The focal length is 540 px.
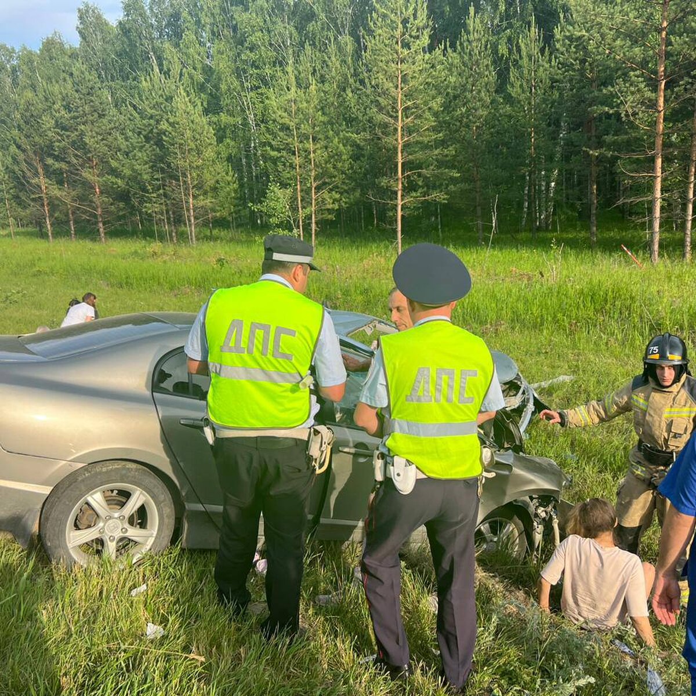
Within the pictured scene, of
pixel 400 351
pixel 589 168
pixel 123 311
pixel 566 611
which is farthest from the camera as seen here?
pixel 589 168

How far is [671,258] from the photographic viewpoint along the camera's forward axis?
18719mm

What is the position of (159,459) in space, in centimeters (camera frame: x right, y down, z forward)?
(-102, 60, 289)

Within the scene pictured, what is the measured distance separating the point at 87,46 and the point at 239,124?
36275 millimetres

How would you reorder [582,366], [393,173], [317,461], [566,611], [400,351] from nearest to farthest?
[400,351] → [317,461] → [566,611] → [582,366] → [393,173]

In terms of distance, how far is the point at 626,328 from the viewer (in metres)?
8.55

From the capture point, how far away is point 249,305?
237 cm

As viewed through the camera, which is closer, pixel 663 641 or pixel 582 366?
pixel 663 641

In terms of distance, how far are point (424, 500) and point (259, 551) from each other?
160 centimetres

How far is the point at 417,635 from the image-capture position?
8.71 feet

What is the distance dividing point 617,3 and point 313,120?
48.9ft

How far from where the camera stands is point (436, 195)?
2572cm

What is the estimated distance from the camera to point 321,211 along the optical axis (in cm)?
3188

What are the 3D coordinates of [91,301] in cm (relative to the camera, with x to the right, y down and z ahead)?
(-382, -69, 796)

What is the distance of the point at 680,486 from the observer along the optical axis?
1.75m

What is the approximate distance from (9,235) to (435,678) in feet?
193

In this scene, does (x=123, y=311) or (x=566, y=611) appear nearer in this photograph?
(x=566, y=611)

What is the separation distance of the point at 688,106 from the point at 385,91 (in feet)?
39.4

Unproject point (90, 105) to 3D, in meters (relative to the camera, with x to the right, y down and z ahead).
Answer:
(-19.86, -18.69, 41.22)

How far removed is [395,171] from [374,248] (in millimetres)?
6881

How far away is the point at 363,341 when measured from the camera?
6934mm

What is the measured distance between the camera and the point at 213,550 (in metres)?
3.28

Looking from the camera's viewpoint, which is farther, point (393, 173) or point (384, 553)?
point (393, 173)
